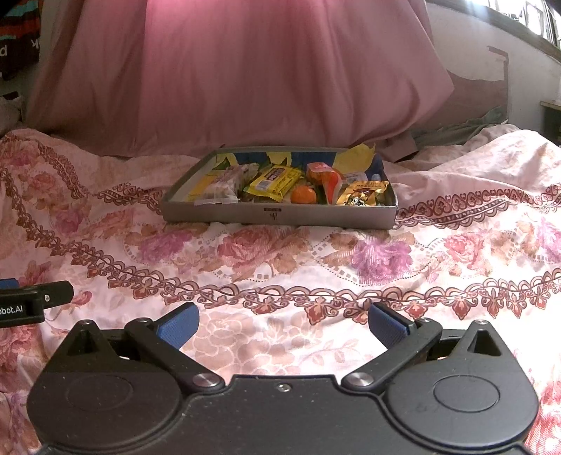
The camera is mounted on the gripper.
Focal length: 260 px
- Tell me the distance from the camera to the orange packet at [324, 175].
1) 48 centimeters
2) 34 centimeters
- 2)
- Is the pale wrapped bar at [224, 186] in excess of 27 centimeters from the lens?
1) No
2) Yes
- 2)
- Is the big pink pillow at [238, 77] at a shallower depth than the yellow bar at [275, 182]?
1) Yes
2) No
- 2)
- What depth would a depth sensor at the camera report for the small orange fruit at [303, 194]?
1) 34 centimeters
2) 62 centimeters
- 1)
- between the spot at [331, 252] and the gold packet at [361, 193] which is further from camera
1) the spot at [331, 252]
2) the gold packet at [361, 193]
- 2)
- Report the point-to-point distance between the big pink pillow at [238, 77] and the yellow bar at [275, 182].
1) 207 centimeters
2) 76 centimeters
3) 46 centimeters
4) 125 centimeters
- 3)
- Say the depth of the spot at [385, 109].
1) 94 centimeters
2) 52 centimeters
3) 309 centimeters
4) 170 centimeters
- 2)
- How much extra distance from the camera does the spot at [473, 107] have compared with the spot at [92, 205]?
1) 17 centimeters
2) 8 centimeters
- 1)
